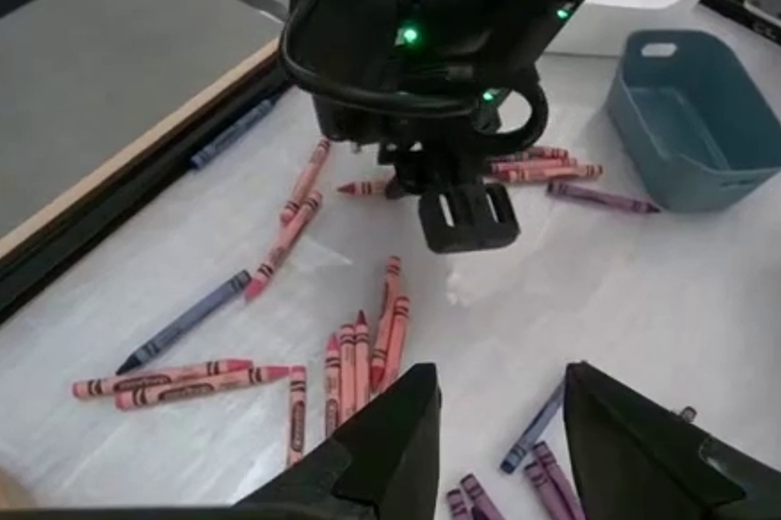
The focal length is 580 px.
Query: Suppose a caption reads 'the pink crayon near [306, 178] appears on the right side of the pink-red crayon near [164, 376]'. Is the caption correct?
Result: Yes.
Query: Drawing a vertical divider line midway between the pink crayon near [306, 178] and the pink-red crayon near [164, 376], which side of it is the pink-red crayon near [164, 376] on, left or right?
Result: Left.
